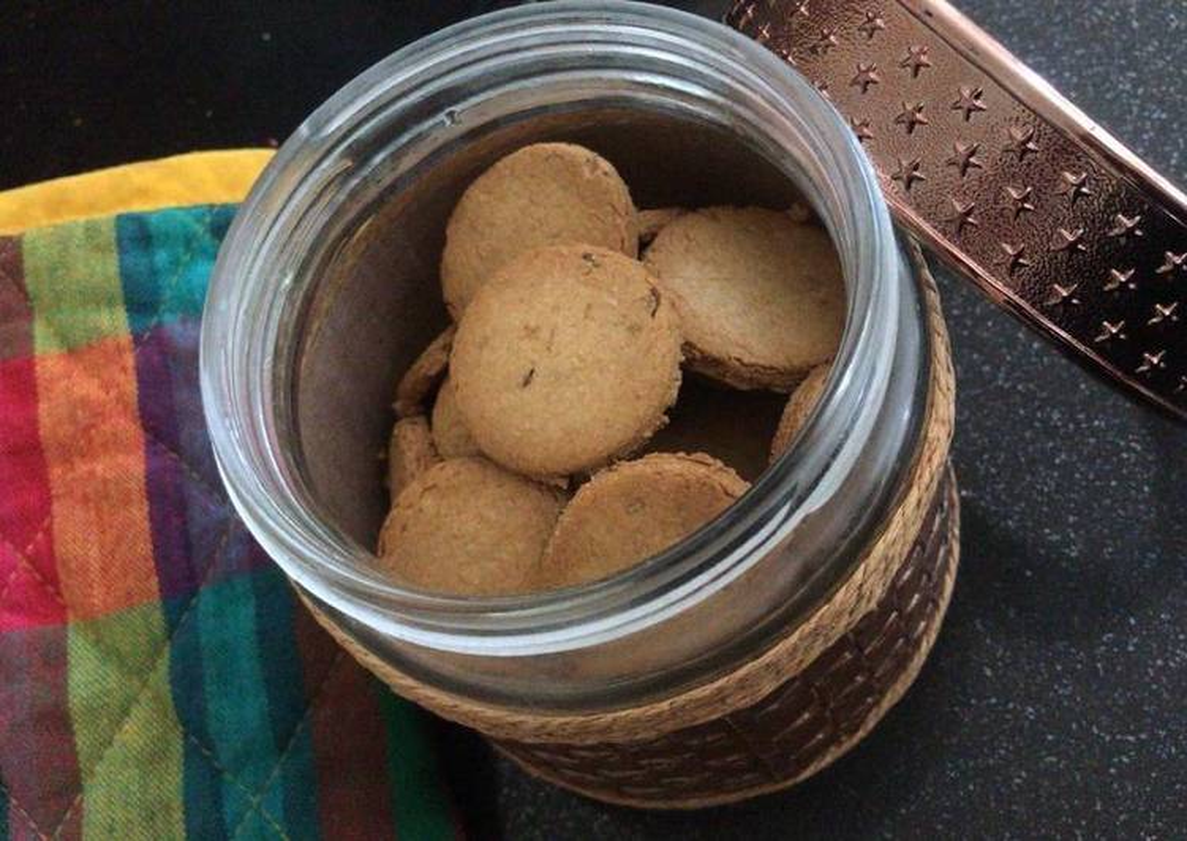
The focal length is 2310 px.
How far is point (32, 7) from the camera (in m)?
0.59
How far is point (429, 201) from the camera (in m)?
0.46
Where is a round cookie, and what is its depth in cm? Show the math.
Location: (566, 361)
Opposite edges: (484, 452), (645, 271)
Size in the image = √((645 − 484)² + (452 − 271)²) = 242 px
True size ≈ 4.5 cm
Distance = focal length × true size / size in the image = 2310 × 4.5 / 242 = 43.0 cm
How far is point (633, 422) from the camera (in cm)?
42.5
